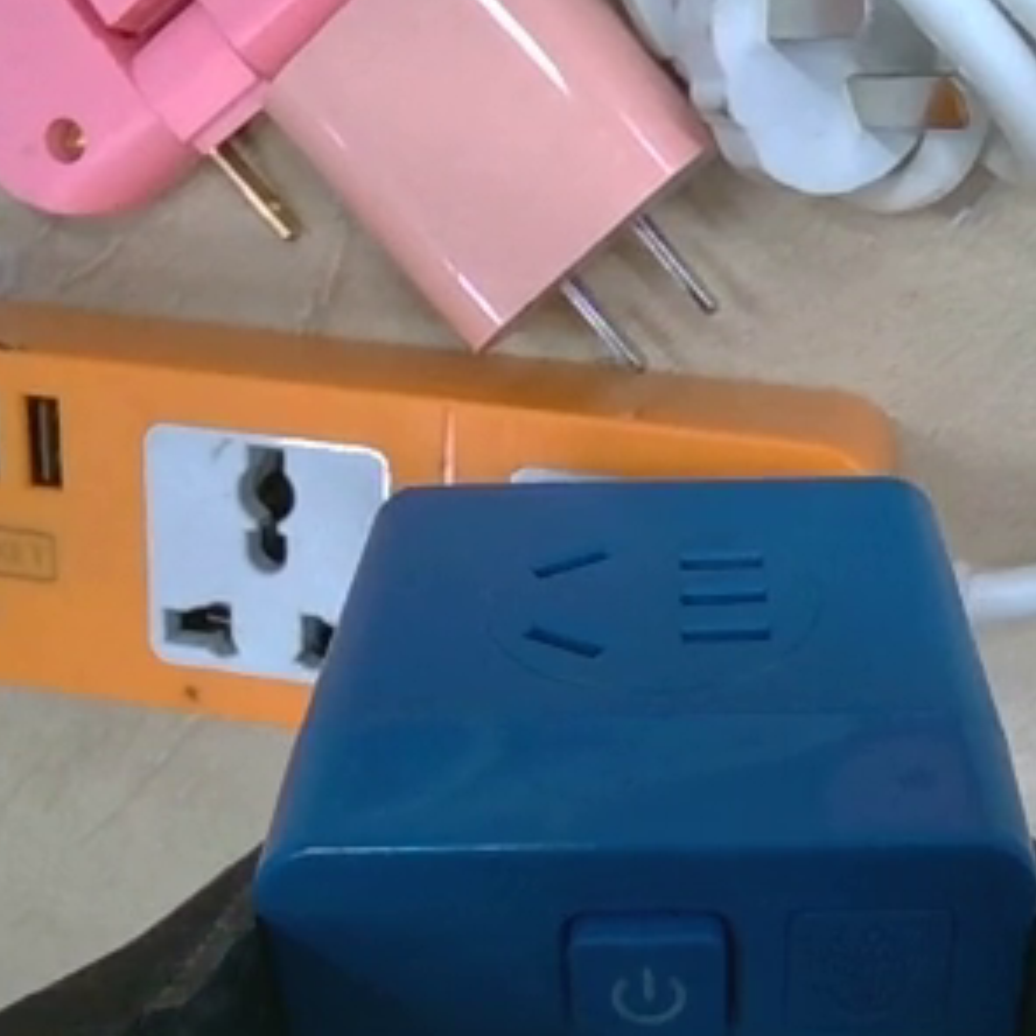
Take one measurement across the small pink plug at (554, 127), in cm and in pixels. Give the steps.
Actual span ≈ 4.0 cm
Edges: (398, 260), (641, 54)
Span in pixels = √((641 - 398)² + (260 - 54)²) = 319 px
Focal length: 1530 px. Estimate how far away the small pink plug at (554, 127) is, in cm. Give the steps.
Distance = focal length × actual span / span in pixels = 1530 × 4.0 / 319 = 19.2 cm
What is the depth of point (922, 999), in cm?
11.4
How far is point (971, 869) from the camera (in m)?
0.110
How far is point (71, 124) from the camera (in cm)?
20.9
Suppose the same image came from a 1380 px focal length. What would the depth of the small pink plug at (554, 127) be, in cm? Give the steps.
Distance = focal length × actual span / span in pixels = 1380 × 4.0 / 319 = 17.3 cm
